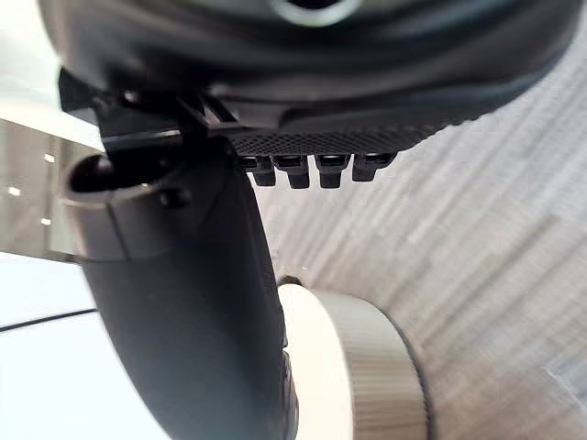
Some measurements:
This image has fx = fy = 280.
What depth would a depth sensor at the camera report for the spot at (283, 60)?
Answer: It's roughly 3.9 centimeters from the lens.
How long would a straight line from the spot at (348, 192) to the spot at (283, 60) be?
Answer: About 118.2 centimeters, straight-line.
Camera distance of the spot at (566, 190)?
Answer: The camera is 55.4 centimeters from the spot at (566, 190).
Looking at this photo, what's the depth of the spot at (348, 192)?
Answer: Its depth is about 119.6 centimeters.
Out of the spot at (362, 257) and the spot at (464, 312), which one is the farther away?
Answer: It's the spot at (362, 257).
Give the depth of the spot at (422, 178) relative to the camera.
Answer: 87.0 centimeters or so.
How far into the scene is the spot at (559, 293), counting from the camera?
Answer: That's 52.6 centimeters.
